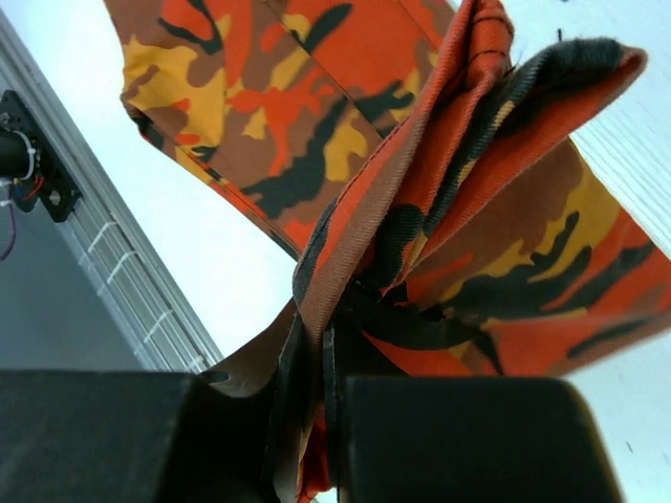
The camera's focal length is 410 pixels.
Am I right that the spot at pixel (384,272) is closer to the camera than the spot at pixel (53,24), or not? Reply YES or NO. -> YES
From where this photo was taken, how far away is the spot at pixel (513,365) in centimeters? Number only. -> 30.8
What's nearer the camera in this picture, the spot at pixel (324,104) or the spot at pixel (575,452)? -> spot at pixel (575,452)
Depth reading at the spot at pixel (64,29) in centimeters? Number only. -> 51.3
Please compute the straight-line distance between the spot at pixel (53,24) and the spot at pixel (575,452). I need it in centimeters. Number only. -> 69.5
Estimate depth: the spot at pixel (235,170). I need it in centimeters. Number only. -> 41.6
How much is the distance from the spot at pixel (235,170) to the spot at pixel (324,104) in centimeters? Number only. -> 11.9
